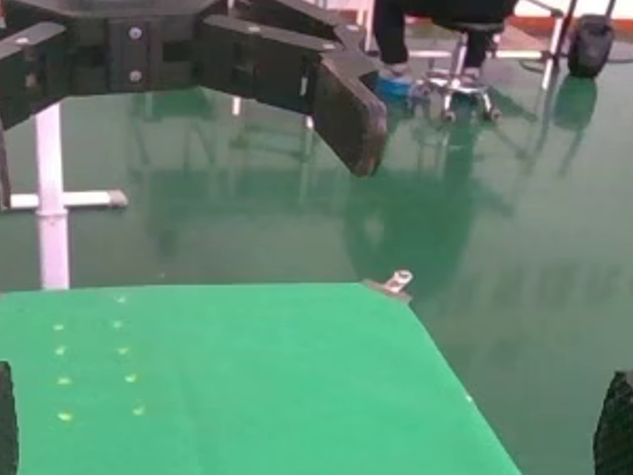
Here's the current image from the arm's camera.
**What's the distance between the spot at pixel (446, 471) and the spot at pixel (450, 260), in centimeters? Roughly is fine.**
219 cm.

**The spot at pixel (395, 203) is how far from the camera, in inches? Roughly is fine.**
138 in.

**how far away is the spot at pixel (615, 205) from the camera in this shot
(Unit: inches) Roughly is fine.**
140 in.

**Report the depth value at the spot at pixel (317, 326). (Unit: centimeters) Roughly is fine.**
120 cm.

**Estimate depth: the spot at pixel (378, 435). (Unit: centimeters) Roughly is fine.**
100 cm.

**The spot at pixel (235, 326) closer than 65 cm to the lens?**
No.

